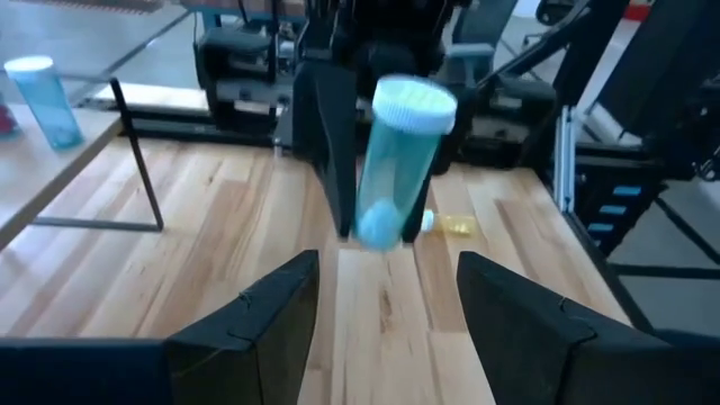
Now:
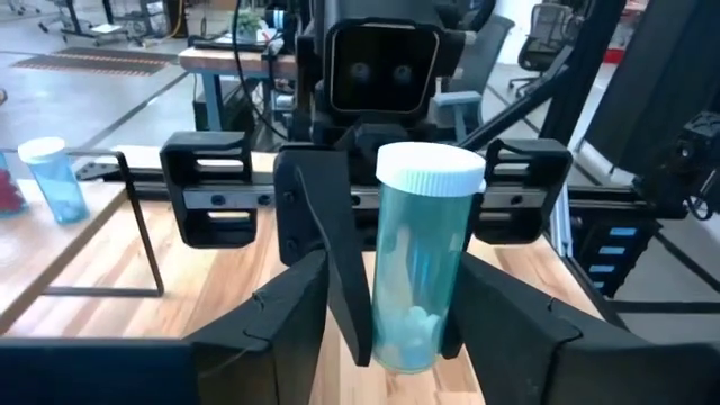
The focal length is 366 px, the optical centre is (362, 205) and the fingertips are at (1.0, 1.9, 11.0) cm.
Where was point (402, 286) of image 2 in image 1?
[383, 184]
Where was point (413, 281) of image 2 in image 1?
[392, 183]
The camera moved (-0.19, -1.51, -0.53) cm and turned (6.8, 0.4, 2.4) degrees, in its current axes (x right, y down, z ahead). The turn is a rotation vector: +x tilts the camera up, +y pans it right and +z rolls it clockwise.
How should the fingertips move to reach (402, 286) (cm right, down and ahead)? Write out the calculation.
In image 1: (383, 184)
Lens distortion: small
Corrected for the turn = (383, 184) rotated by (-6.8, -0.4, -2.4) degrees = (380, 227)
Parallax in y = 227 − 286 = -59 px
Pixels from centre = 227 − 205 = 22 px
Depth = (focal length × move down − pixels from centre × move ahead) / parallax = (366 × (-1.51) − 22 × (-0.53)) / (-59) = (-552.66 − (-11.66)) / (-59) = -541 / (-59) = 9.2 cm
Right of the camera = (x − centre x) × depth / focal length = (402 − 362) × 9.2 / 366 = 1.0 cm
Down from the camera = (y − centre y) × depth / focal length = (286 − 205) × 9.2 / 366 = 2.0 cm
Offset = (right, down, depth) − fingertips = (1.0, 2.0, 9.2) − (1.0, 1.9, 11.0) = (0.0, 0.1, -1.8) cm
Between the fingers? yes
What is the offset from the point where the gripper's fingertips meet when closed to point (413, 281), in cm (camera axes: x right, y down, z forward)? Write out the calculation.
In image 1: (392, 183)
Lens distortion: small
Corrected for the turn = (392, 183) rotated by (-6.8, -0.4, -2.4) degrees = (389, 225)
Parallax in y = 225 − 281 = -56 px
Pixels from centre = 225 − 205 = 20 px
Depth = (focal length × move down − pixels from centre × move ahead) / parallax = (366 × (-1.51) − 20 × (-0.53)) / (-56) = (-552.66 − (-10.6)) / (-56) = -542.06 / (-56) = 9.7 cm
Right of the camera = (x − centre x) × depth / focal length = (413 − 362) × 9.7 / 366 = 1.4 cm
Down from the camera = (y − centre y) × depth / focal length = (281 − 205) × 9.7 / 366 = 2.0 cm
Offset = (right, down, depth) − fingertips = (1.4, 2.0, 9.7) − (1.0, 1.9, 11.0) = (0.4, 0.1, -1.3) cm
Between the fingers? yes
